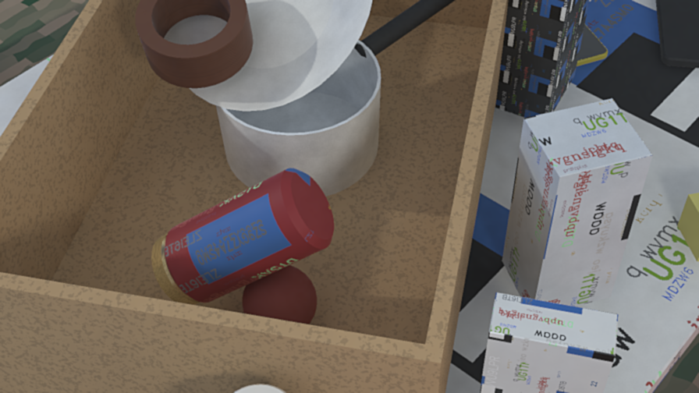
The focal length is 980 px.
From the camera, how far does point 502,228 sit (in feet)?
3.19

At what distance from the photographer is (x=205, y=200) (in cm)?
100.1

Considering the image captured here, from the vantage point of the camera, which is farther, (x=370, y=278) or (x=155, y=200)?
(x=155, y=200)

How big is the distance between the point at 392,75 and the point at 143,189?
12.45 inches

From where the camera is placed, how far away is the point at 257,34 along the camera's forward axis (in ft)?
3.21

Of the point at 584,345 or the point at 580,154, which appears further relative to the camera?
the point at 580,154

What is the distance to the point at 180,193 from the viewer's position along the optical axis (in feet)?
3.31

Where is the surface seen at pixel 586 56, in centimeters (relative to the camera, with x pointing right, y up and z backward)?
(27.5, 16.3, -113.3)

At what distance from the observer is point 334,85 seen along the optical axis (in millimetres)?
1086

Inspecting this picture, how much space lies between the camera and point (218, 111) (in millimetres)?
973

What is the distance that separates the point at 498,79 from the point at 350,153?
200 mm

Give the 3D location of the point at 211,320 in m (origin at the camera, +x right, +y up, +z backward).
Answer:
(-0.098, -0.088, -0.697)

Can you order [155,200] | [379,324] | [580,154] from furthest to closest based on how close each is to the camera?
[155,200] > [379,324] > [580,154]

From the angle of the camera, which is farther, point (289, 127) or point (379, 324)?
point (289, 127)

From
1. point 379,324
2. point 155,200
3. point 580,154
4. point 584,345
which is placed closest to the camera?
point 584,345

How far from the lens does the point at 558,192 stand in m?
0.77

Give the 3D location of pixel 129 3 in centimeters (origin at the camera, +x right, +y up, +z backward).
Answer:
(-23.0, 20.2, -102.1)

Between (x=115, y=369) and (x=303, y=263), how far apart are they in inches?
9.11

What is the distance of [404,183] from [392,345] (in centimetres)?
35.3

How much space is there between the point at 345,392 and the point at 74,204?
0.38 meters

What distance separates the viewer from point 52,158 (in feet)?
2.96

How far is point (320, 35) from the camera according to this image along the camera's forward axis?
37.51 inches

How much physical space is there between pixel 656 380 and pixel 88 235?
0.56 m
